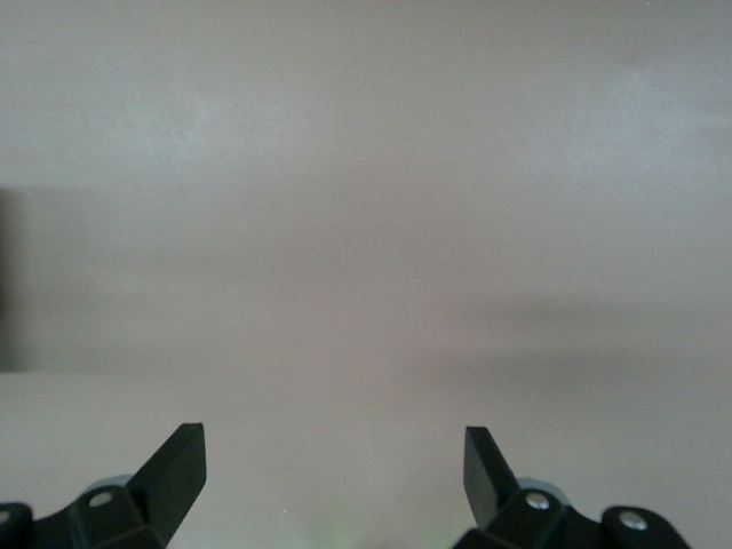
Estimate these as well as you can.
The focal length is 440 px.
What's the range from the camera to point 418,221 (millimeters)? 560
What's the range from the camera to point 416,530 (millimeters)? 633
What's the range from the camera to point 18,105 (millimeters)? 544
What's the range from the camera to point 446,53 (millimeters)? 525
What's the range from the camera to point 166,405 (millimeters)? 608
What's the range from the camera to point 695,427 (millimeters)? 597
